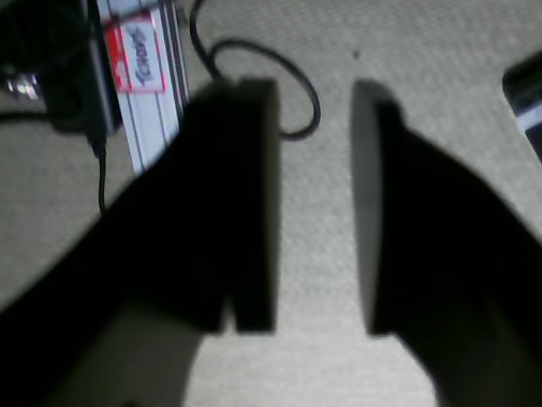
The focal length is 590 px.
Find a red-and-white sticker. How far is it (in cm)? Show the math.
Pixel: (132, 37)
Edges: (128, 22), (142, 92)
Span in the image = √((142 − 128)² + (92 − 22)²) = 71 px
Real span ≈ 6.8 cm
Distance from the camera = focal length × real span ÷ span in the image = 590 × 6.8 ÷ 71 = 56.5 cm
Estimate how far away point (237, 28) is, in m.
0.63
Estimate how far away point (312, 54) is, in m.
0.64
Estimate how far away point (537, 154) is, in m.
0.65
